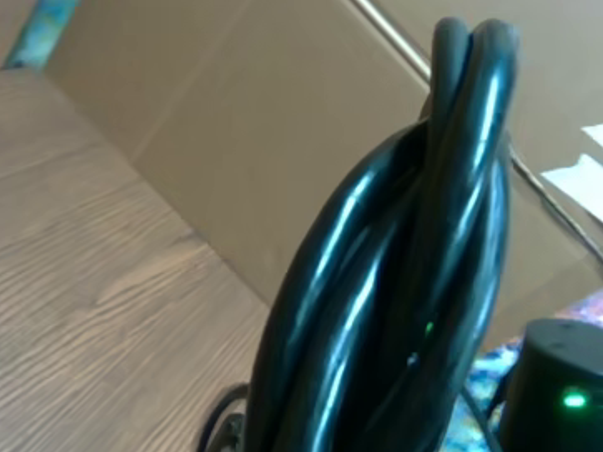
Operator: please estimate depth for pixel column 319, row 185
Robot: About 80.8 cm.
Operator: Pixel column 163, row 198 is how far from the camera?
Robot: I'd say 90.4 cm.
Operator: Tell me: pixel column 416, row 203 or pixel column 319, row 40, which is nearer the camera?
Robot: It's pixel column 416, row 203.
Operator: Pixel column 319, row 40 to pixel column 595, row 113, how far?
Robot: Straight line: 35.9 cm.
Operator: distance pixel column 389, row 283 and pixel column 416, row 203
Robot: Roughly 1.2 cm.
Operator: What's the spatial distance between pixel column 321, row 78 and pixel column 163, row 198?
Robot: Best guess: 33.7 cm.
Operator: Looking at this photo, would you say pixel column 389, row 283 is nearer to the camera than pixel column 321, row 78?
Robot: yes
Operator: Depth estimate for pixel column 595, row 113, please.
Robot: 66.8 cm from the camera.
